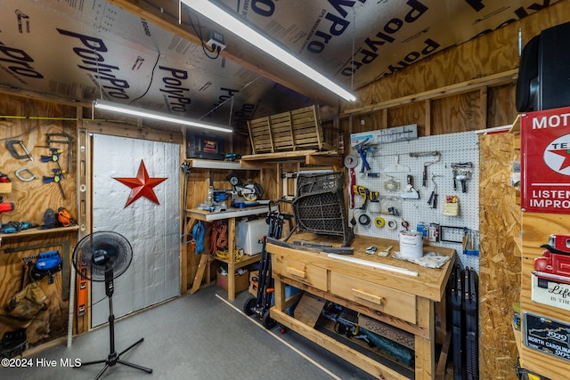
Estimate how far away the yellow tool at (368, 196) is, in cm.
237.1
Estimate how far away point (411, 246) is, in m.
1.686
